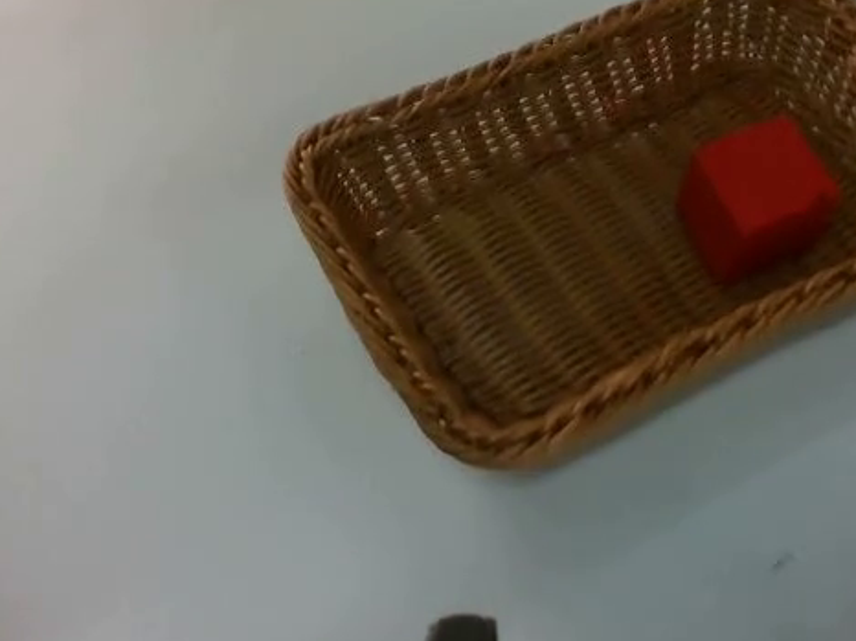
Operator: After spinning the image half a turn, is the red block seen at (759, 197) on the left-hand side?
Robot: yes
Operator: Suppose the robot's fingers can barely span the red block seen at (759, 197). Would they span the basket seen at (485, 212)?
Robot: no
